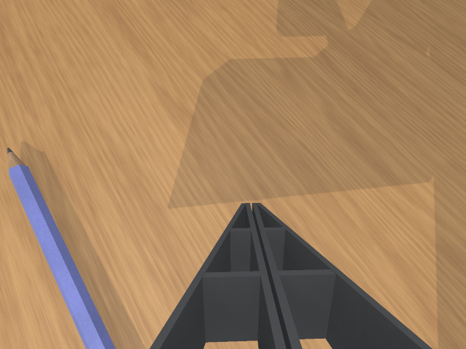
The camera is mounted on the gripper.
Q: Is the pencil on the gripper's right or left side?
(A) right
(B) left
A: (B)
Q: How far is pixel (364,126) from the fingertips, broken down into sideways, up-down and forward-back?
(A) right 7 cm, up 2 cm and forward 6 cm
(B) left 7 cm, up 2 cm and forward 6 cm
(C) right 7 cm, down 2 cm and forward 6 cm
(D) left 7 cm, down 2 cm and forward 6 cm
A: (A)
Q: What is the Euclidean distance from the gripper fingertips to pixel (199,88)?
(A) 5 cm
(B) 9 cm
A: (B)
